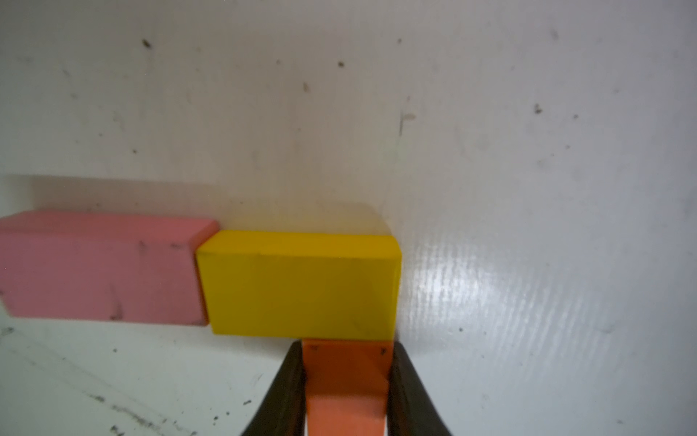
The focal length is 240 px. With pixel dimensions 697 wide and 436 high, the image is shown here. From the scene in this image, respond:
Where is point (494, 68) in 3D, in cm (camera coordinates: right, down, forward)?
(3.8, -3.6, 6.3)

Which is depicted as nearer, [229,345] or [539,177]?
[539,177]

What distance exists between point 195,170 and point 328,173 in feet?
0.13

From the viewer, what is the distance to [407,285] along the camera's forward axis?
0.283 ft

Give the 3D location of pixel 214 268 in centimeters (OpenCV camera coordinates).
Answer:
(-3.7, 1.4, 6.8)

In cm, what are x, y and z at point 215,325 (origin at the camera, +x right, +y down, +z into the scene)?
(-4.0, 3.1, 7.4)

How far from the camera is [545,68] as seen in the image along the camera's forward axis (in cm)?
6.3

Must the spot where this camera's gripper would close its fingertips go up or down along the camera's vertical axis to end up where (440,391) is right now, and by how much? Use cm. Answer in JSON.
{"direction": "down", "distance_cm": 1.9}

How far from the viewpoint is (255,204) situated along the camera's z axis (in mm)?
76

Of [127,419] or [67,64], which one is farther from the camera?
[127,419]

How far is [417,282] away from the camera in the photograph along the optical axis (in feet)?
0.28

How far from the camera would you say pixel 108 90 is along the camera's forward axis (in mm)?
66

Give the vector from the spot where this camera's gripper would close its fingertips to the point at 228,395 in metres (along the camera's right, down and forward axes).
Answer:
(-0.052, 0.022, 0.010)

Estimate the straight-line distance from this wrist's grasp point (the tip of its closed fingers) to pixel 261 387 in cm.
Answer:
4.1

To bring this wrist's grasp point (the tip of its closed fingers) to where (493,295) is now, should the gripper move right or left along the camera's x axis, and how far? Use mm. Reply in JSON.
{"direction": "right", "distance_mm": 52}

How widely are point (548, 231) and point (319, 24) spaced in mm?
88

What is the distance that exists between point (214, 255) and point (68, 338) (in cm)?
8.7

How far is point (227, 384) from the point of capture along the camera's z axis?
0.10m

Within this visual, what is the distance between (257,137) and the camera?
7.0 cm

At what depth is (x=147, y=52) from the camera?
0.06 meters

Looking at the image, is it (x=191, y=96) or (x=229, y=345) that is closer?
(x=191, y=96)

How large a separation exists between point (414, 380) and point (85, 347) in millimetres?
128

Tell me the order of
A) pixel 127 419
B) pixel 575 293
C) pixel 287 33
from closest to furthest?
pixel 287 33
pixel 575 293
pixel 127 419

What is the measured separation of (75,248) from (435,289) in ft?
0.36

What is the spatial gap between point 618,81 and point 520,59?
2.7 cm

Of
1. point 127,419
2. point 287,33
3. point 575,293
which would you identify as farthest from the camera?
point 127,419

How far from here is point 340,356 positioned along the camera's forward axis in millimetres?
78
